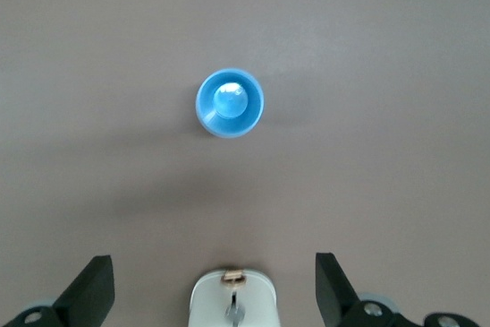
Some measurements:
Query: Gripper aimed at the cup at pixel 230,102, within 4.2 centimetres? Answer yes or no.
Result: No.
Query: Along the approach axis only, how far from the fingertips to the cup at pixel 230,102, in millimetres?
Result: 370
